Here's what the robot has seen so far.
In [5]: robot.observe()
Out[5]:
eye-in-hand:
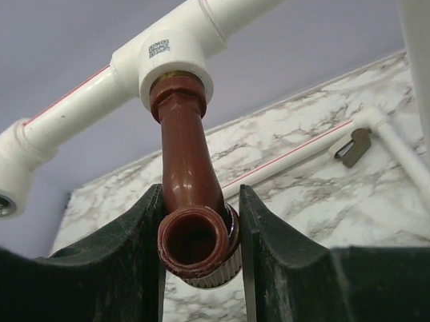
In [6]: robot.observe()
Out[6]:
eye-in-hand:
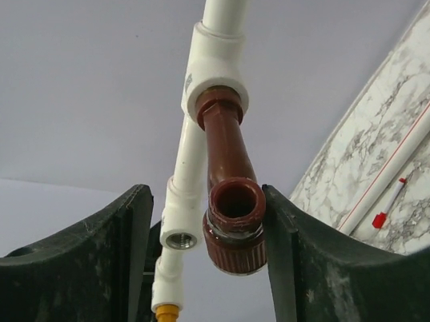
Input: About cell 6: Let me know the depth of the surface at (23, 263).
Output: around 2.4 inches
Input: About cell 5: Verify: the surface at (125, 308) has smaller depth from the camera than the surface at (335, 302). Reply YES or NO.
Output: NO
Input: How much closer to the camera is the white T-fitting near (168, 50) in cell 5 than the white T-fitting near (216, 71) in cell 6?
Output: 1.0 inches
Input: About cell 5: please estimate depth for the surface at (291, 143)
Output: around 23.3 inches
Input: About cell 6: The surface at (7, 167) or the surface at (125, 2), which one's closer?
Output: the surface at (125, 2)
